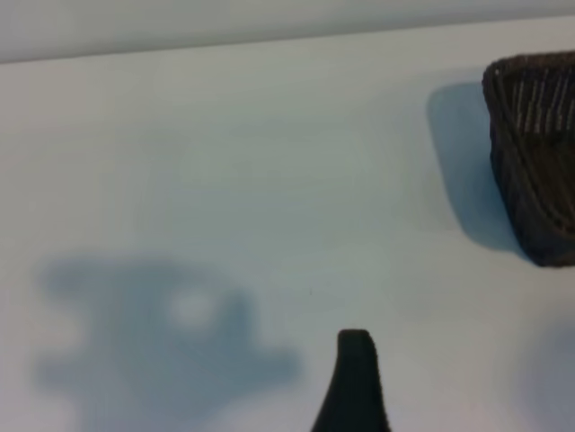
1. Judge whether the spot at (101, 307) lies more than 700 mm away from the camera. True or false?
false
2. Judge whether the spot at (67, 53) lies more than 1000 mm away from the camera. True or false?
false
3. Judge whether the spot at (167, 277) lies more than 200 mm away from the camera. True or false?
true
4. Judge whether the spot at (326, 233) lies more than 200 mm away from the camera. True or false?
true
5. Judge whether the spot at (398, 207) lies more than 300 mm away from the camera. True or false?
true
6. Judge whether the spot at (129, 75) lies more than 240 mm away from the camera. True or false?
true
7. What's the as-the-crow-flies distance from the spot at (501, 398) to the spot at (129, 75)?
roughly 527 mm
